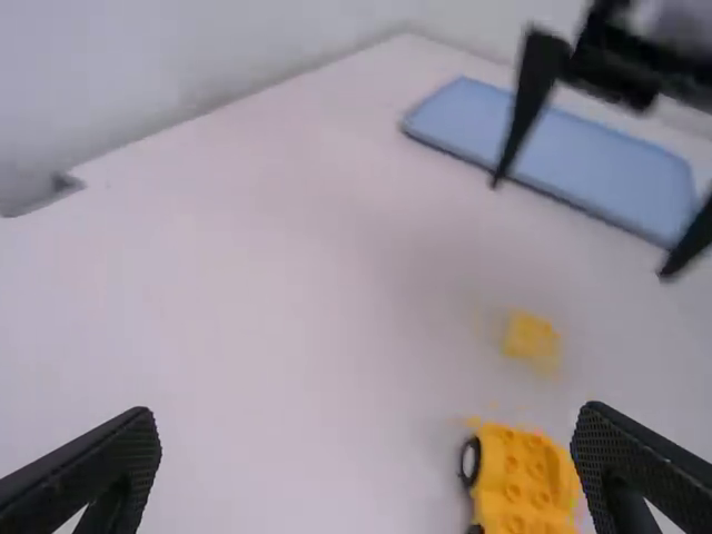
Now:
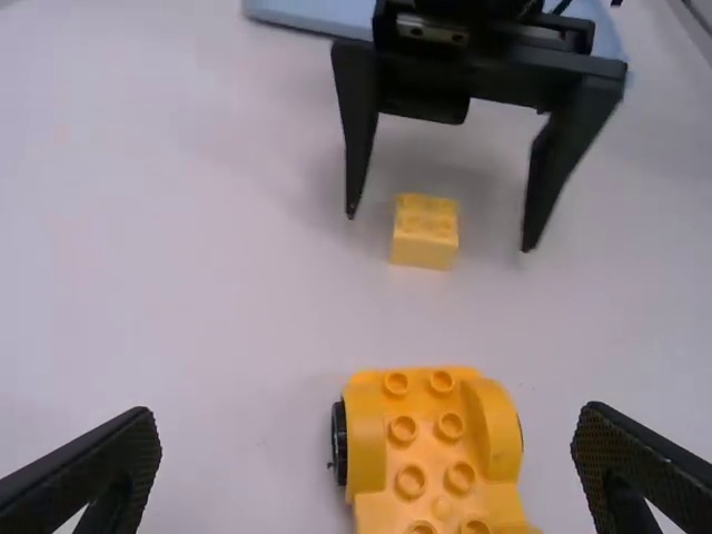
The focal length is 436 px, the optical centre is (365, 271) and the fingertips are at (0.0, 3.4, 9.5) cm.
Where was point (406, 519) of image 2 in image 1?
[509, 512]
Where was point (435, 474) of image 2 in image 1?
[526, 493]
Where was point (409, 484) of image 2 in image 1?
[512, 494]
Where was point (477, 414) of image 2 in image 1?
[554, 468]
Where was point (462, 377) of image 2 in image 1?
[547, 444]
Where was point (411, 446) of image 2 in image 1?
[514, 474]
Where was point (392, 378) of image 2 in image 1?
[506, 433]
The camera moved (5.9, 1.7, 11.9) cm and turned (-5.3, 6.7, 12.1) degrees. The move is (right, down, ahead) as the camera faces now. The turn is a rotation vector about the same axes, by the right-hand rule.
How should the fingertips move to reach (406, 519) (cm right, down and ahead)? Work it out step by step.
Match in image 1: (509, 512)
Lens distortion: small
Without the rotation = (509, 512) rotated by (5.3, -6.7, -12.1) degrees = (489, 428)
Parallax in y = 428 − 519 = -91 px
Pixels from centre = 428 − 271 = 157 px
Depth = (focal length × move down − pixels from centre × move ahead) / parallax = (436 × 1.7 − 157 × 11.9) / (-91) = (741.2 − 1868.3) / (-91) = -1127.1 / (-91) = 12.4 cm
Right of the camera = (x − centre x) × depth / focal length = (406 − 365) × 12.4 / 436 = 1.2 cm
Down from the camera = (y − centre y) × depth / focal length = (519 − 271) × 12.4 / 436 = 7.1 cm
From the fingertips = (right, down, depth) − fingertips = (1.2, 7.1, 12.4) − (0.0, 3.4, 9.5) = (1.2, 3.7, 2.9) cm
Is that point where the fingertips would close? no
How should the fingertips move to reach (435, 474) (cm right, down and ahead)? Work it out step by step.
Match in image 1: (526, 493)
Lens distortion: small
Without the rotation = (526, 493) rotated by (5.3, -6.7, -12.1) degrees = (501, 407)
Parallax in y = 407 − 474 = -67 px
Pixels from centre = 407 − 271 = 136 px
Depth = (focal length × move down − pixels from centre × move ahead) / parallax = (436 × 1.7 − 136 × 11.9) / (-67) = (741.2 − 1618.4) / (-67) = -877.2 / (-67) = 13.1 cm
Right of the camera = (x − centre x) × depth / focal length = (435 − 365) × 13.1 / 436 = 2.1 cm
Down from the camera = (y − centre y) × depth / focal length = (474 − 271) × 13.1 / 436 = 6.1 cm
From the fingertips = (right, down, depth) − fingertips = (2.1, 6.1, 13.1) − (0.0, 3.4, 9.5) = (2.1, 2.7, 3.6) cm
Is that point where the fingertips would close? no
